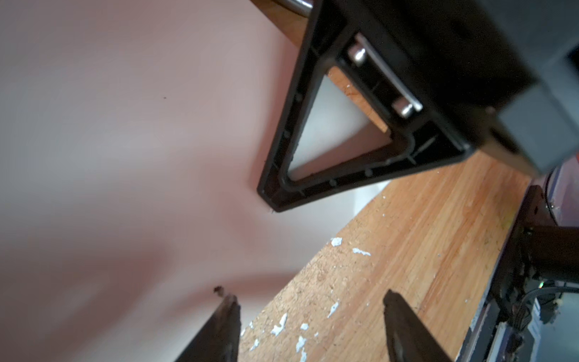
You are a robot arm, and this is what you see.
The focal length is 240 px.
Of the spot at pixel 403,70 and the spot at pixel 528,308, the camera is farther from the spot at pixel 528,308.
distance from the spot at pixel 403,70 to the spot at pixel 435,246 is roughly 220 millimeters
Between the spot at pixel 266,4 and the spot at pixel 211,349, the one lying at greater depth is the spot at pixel 266,4.
